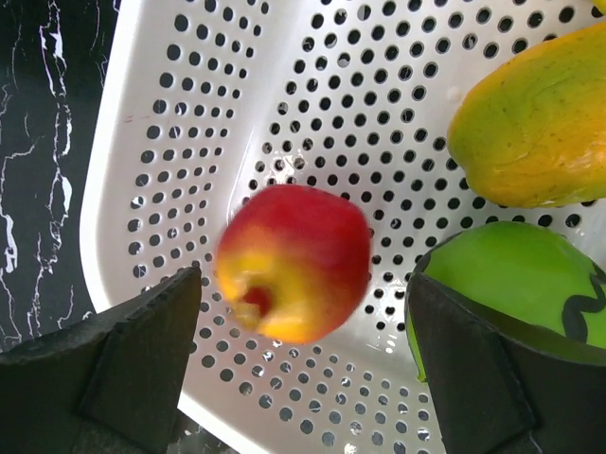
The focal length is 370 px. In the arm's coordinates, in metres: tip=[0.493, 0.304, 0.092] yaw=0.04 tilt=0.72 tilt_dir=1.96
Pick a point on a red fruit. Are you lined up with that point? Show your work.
Red fruit: at (294, 254)
Going straight down, the gripper lands at: (305, 275)
Offset right in the picture ≈ -0.006 m
Offset up in the picture ≈ 0.008 m
Picture right, in the arm's axes = (cos(yaw), sin(yaw)) = (cos(0.04), sin(0.04)) = (0.999, 0.040)
Picture up, in the arm's axes = (-sin(yaw), cos(yaw)) = (-0.040, 0.999)
Move = offset right × picture right + offset up × picture up = -0.006 × (0.999, 0.040) + 0.008 × (-0.040, 0.999) = (-0.006, 0.008) m
Goal = tip + move = (0.493, 0.304) + (-0.006, 0.008) = (0.487, 0.312) m
Distance to move = √((-0.006)² + 0.008²) = 0.010 m
Lined up (within 0.02 m)? 0.010 < 0.02, so yes
